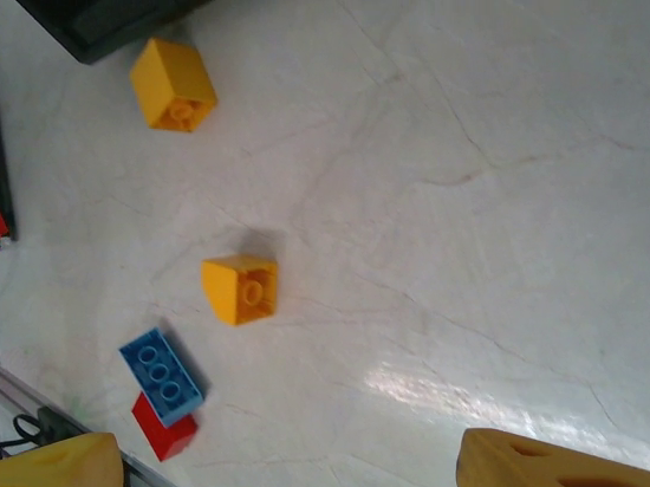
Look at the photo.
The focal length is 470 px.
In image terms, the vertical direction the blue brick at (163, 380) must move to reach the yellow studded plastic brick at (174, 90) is up.
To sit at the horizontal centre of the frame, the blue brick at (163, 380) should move right.
